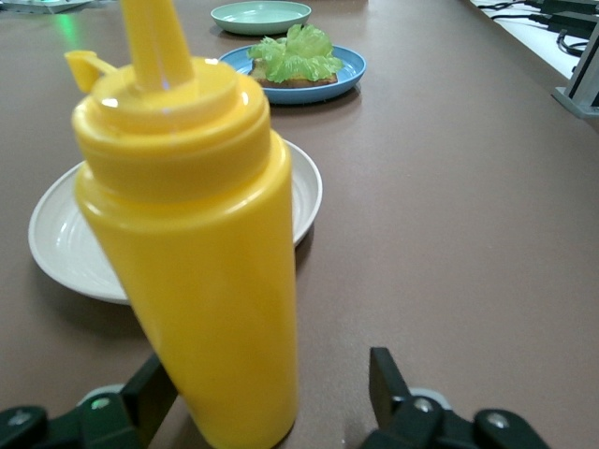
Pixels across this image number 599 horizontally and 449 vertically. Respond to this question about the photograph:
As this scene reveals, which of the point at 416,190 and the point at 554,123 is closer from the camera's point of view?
the point at 416,190

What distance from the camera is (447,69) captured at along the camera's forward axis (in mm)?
527

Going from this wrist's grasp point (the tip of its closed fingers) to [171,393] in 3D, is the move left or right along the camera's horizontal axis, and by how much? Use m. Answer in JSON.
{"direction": "left", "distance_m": 0.041}

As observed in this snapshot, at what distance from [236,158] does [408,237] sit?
8.25 inches

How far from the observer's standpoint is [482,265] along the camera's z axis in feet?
0.779

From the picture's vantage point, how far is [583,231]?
26.3cm

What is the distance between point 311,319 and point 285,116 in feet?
0.893

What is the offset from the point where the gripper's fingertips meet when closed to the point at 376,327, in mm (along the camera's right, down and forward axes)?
(53, -3, 39)

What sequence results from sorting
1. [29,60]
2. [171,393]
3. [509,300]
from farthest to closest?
1. [29,60]
2. [509,300]
3. [171,393]

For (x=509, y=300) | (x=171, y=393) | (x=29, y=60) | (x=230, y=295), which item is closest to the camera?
(x=230, y=295)

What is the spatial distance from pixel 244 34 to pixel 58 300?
0.613m

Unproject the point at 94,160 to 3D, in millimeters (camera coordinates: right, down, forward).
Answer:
(-38, -12, 67)

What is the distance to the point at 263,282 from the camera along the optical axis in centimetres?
8.9

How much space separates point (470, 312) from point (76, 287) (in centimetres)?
21.8

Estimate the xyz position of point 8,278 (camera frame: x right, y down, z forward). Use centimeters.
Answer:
(-19.0, 3.4, 23.2)

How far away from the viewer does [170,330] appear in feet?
0.322

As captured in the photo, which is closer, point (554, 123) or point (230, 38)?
point (554, 123)

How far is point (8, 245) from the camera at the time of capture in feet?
0.837

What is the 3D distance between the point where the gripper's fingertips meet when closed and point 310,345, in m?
0.034

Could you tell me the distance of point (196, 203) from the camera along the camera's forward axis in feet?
0.240

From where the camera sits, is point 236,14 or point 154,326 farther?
point 236,14

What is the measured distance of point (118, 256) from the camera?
83 millimetres

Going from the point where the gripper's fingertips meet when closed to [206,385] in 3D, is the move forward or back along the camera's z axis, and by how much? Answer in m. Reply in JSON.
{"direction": "back", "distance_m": 0.050}

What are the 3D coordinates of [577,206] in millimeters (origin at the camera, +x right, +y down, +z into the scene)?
(218, -16, 285)

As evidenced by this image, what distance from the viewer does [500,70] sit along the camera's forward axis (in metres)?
0.522

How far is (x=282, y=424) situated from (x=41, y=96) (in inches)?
20.11

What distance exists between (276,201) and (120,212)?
0.107 ft
